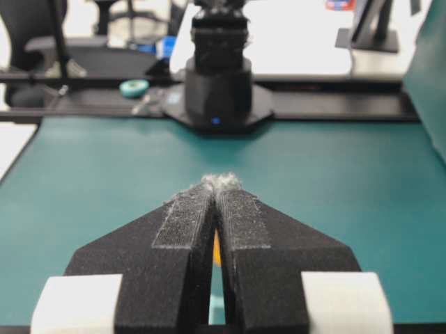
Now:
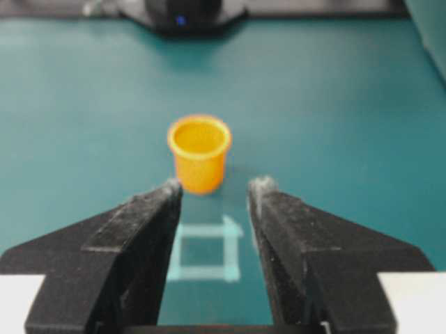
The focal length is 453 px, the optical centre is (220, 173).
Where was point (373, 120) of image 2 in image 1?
[387, 209]
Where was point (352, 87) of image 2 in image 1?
[368, 180]
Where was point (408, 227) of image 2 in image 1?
[422, 306]
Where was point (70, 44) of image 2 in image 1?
[118, 138]
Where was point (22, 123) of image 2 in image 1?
[75, 202]
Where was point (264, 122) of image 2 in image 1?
[288, 208]
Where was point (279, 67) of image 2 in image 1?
[301, 161]
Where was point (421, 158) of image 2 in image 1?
[433, 245]
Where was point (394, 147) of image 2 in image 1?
[407, 234]
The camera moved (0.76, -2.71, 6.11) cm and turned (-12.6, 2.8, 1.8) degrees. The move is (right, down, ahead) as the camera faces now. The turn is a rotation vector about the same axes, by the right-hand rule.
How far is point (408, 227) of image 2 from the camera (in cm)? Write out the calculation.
Same point in image 1: (422, 306)
Lens distortion: small
With the camera's turn undone = (422, 306) rotated by (12.6, -2.8, -1.8) degrees = (391, 196)
Disparity in y = 196 - 227 = -31 px
Pixels from centre = 196 - 173 = 23 px
Depth = (focal length * move down - pixels from centre * move ahead) / disparity = (453 * (-2.71) - 23 * 6.11) / (-31) = (-1227.63 - 140.53) / (-31) = -1368.16 / (-31) = 44.1 cm
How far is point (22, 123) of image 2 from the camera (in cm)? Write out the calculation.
Same point in image 1: (75, 202)
Lens distortion: small
With the camera's turn undone = (75, 202) rotated by (12.6, -2.8, -1.8) degrees = (48, 106)
Disparity in x = 48 - 22 = 26 px
Pixels from centre = 48 - 220 = -172 px
Depth = (focal length * move right - pixels from centre * move ahead) / disparity = (453 * 0.76 - (-172) * 6.11) / 26 = (344.28 - (-1050.92)) / 26 = 1395.2 / 26 = 53.7 cm
